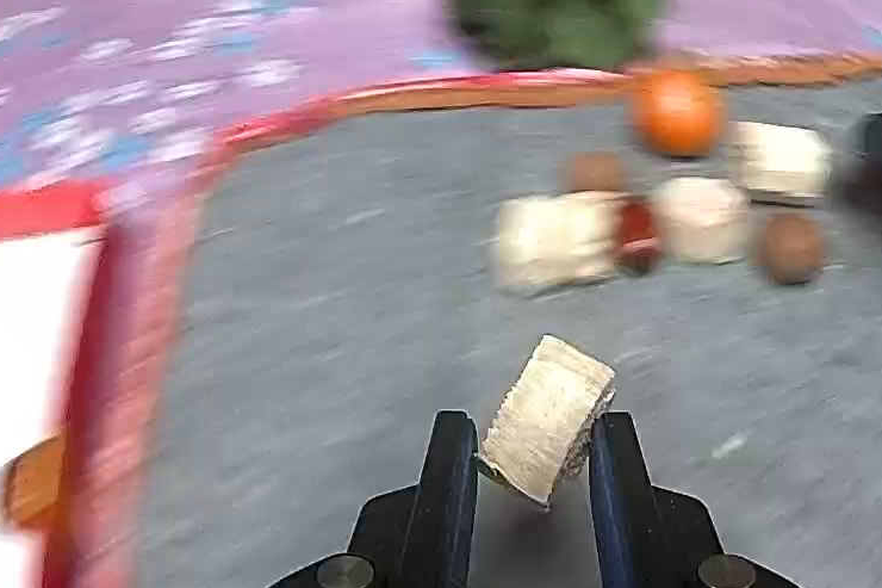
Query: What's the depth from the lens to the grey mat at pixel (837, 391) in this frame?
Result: 20.6 centimeters
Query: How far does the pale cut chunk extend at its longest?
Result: 2.5 centimeters
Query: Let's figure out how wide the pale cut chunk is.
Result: 1.5 centimeters
